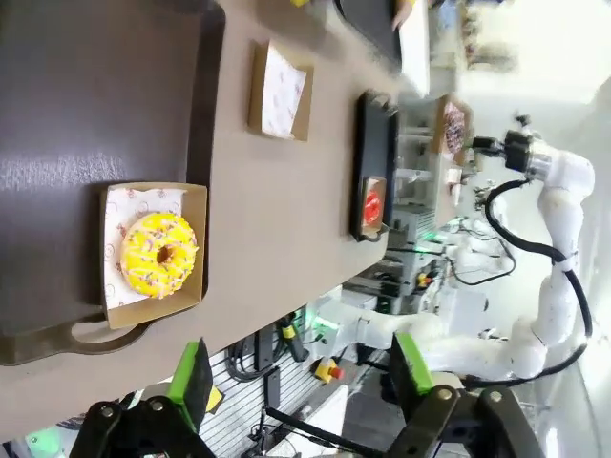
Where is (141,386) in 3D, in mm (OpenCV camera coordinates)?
(-209, 196, 377)

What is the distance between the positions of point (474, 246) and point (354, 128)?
8.241ft

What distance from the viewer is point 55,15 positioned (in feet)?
0.688

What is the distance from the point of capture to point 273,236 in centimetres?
58.3

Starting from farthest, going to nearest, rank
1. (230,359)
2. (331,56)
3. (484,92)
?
(484,92)
(230,359)
(331,56)

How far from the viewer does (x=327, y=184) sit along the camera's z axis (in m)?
0.724

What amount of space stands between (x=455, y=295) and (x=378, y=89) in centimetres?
250.3

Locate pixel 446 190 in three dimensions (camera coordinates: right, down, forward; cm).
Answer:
(110.3, -33.8, 254.2)

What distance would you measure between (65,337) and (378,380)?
156.37 inches

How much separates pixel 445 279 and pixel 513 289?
161.7 centimetres

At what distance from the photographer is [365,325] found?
1.036m

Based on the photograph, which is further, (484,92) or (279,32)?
(484,92)

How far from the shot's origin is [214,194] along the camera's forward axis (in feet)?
1.476

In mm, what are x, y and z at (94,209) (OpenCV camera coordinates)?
(-210, -24, 299)

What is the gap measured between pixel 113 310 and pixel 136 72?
0.825 feet

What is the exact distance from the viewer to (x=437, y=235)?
283.0cm

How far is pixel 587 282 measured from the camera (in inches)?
120.00

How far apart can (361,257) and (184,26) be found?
0.754 meters

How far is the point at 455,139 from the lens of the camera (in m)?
0.673

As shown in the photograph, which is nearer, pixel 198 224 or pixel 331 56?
pixel 198 224

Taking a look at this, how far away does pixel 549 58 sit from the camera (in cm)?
316.1

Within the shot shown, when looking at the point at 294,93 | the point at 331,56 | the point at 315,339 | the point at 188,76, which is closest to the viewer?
the point at 188,76
